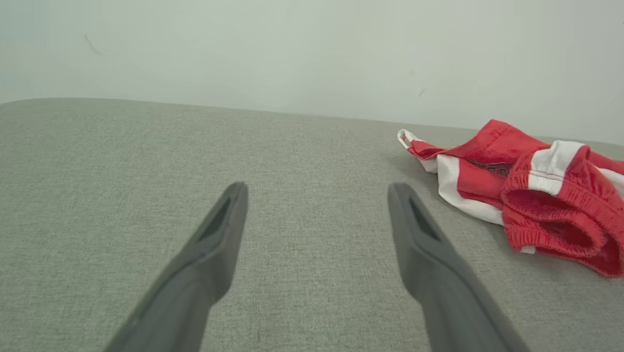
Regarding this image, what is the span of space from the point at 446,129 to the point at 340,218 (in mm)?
309

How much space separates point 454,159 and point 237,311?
0.744ft

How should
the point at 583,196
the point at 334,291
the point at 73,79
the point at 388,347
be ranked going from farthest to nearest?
the point at 73,79
the point at 583,196
the point at 334,291
the point at 388,347

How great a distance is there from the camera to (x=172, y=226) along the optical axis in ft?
0.854

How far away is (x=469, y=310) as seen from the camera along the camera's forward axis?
0.209 feet

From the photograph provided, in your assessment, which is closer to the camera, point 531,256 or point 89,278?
point 89,278

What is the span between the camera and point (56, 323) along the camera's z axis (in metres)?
0.195

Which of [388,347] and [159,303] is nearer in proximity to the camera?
[159,303]

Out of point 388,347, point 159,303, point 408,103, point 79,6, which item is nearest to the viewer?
point 159,303

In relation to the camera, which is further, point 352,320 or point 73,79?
point 73,79

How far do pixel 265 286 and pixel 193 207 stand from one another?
90 mm

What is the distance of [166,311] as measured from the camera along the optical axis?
66 millimetres

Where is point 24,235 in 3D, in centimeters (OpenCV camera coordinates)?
(-19.7, 4.1, 23.8)

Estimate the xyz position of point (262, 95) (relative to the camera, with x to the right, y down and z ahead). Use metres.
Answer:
(-0.090, -0.141, 0.620)

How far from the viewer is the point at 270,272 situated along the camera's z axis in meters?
0.241

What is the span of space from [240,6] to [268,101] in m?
0.163

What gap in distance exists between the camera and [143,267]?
230 mm

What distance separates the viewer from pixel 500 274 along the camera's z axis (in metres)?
0.275

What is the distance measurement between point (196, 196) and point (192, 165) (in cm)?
4.6

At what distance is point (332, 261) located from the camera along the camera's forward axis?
25.5 centimetres

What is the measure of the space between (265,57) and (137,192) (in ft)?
1.212

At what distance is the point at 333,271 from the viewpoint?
0.820 feet

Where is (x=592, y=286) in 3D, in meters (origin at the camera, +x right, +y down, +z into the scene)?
(0.224, 0.089, 0.282)
